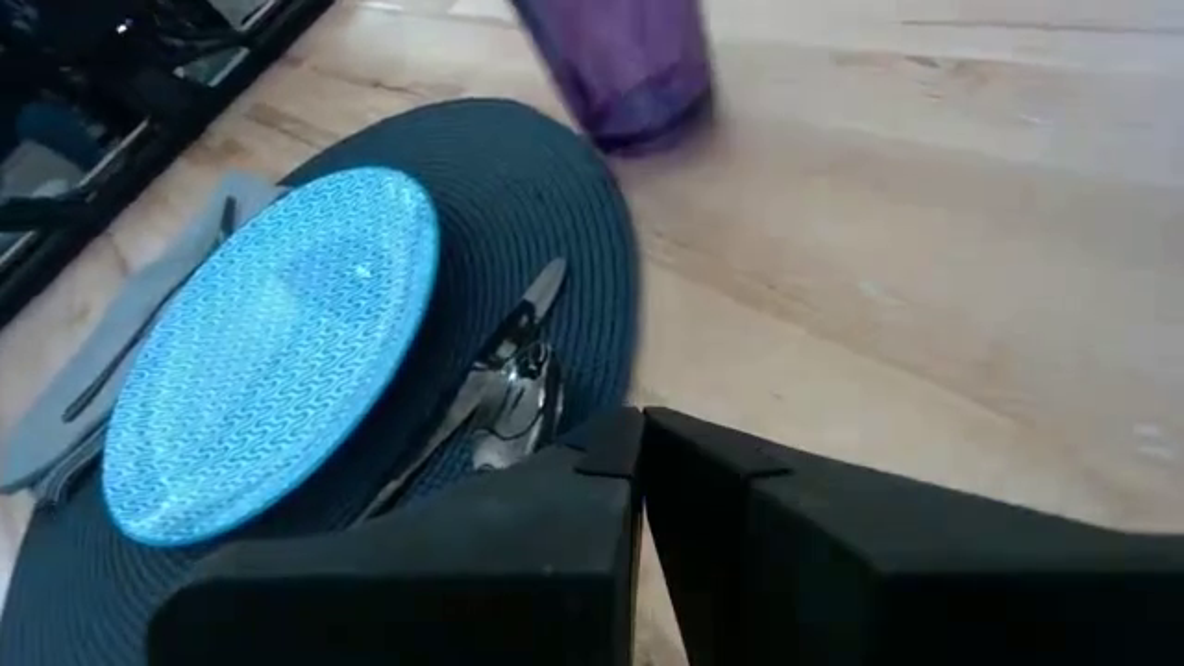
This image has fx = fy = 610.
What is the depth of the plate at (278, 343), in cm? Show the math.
Actual size ~ 21.7 cm
Edges: (116, 526), (422, 186)
Size in the image = sqrt((422 - 116)**2 + (526 - 186)**2) = 457 px
Distance = focal length * actual size / size in the image = 610 * 21.7 / 457 = 29.0 cm
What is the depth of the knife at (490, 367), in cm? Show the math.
Actual size ~ 12.6 cm
Edges: (391, 504), (565, 265)
Size in the image = sqrt((565 - 391)**2 + (504 - 265)**2) = 296 px
Distance = focal length * actual size / size in the image = 610 * 12.6 / 296 = 26.0 cm
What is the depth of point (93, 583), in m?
0.298
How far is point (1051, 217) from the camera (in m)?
0.209
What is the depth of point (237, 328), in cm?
34.5
